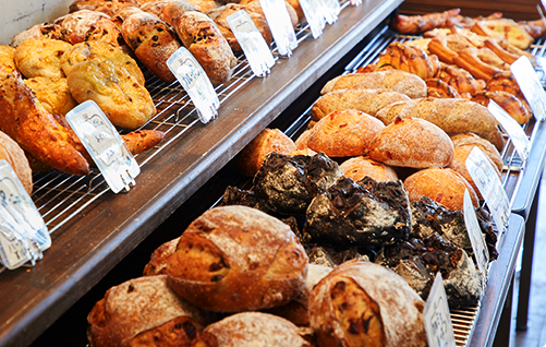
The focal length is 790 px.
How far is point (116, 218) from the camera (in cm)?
73.2
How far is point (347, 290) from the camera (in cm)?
63.8
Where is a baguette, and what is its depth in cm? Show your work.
Pixel: (448, 117)
Endpoints: (379, 110), (496, 126)
Apparent span = √((496 − 379)² + (126 − 110)²) = 118 px
Actual span ≈ 16.1 cm
Distance = focal length × actual span ÷ apparent span = 790 × 16.1 ÷ 118 = 107.8 cm
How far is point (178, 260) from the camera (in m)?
0.665
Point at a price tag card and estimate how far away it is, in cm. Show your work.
Pixel: (104, 145)
Endpoints: (79, 105), (132, 186)
Apparent span = √((132 − 79)² + (186 − 105)²) = 97 px
Actual span ≈ 9.3 cm
Distance = focal length × actual span ÷ apparent span = 790 × 9.3 ÷ 97 = 75.7 cm
